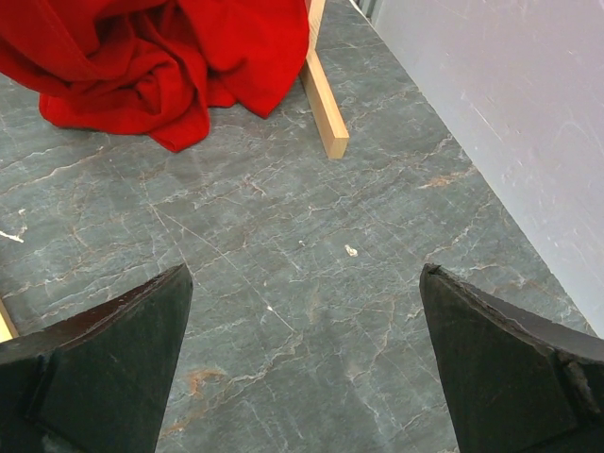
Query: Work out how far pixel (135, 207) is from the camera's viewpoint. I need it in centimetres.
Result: 26.8 cm
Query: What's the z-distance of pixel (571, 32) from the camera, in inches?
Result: 12.0 in
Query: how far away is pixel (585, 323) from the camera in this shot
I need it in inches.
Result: 10.9 in
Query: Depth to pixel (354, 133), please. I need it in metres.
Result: 0.355 m
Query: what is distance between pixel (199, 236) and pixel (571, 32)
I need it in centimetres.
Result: 31.4 cm
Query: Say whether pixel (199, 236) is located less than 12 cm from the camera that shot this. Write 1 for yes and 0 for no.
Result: 0
